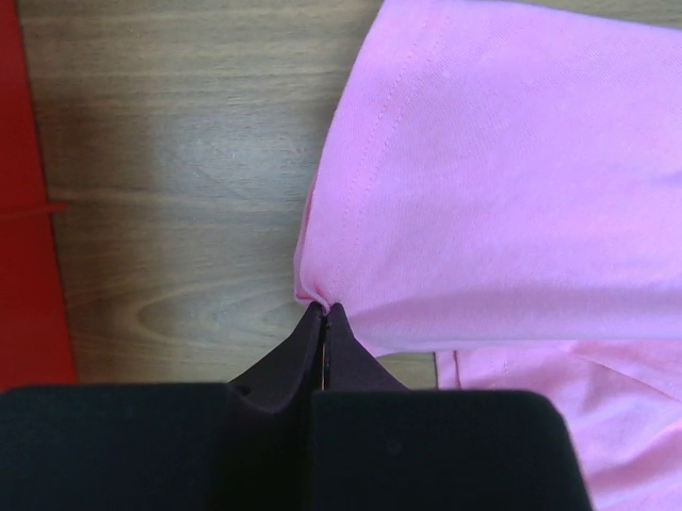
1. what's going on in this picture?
a dark gripper has its tips at the corner of a pink piece of fabric, with more pink fabric at the lower right and something red along the left edge.
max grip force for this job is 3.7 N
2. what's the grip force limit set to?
3.7 N
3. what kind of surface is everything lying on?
it's a brownish surface with a wood grain look.
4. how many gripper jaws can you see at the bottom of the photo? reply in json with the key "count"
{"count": 2}
5. How far is the spot near [502, 181] away from the spot at [444, 371]?
Approximately 8.5cm.
